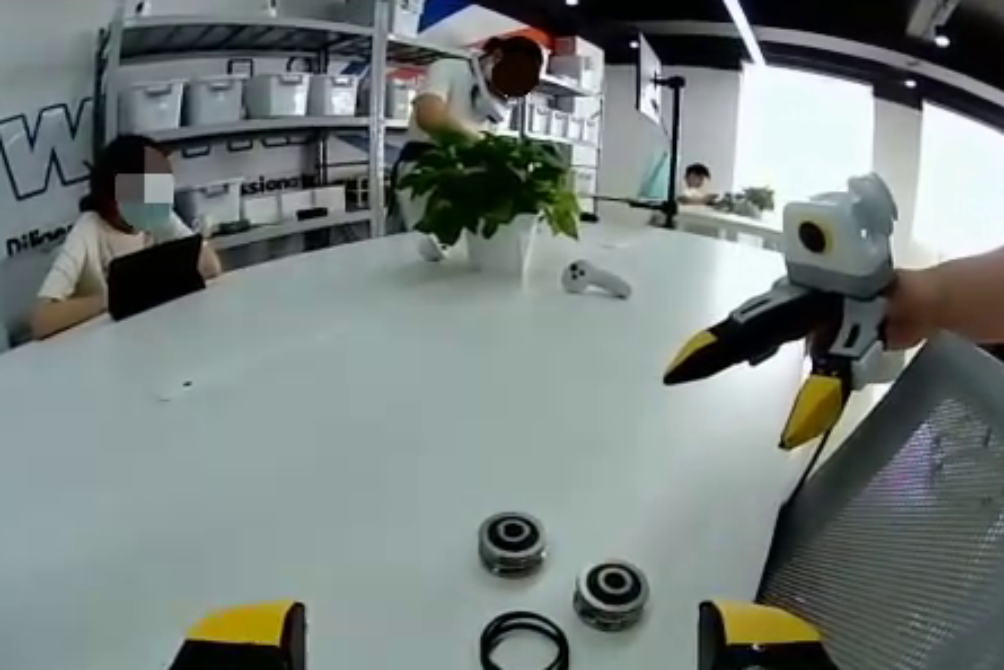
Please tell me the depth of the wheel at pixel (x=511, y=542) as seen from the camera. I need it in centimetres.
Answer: 28
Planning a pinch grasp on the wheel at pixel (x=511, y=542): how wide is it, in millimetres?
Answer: 41
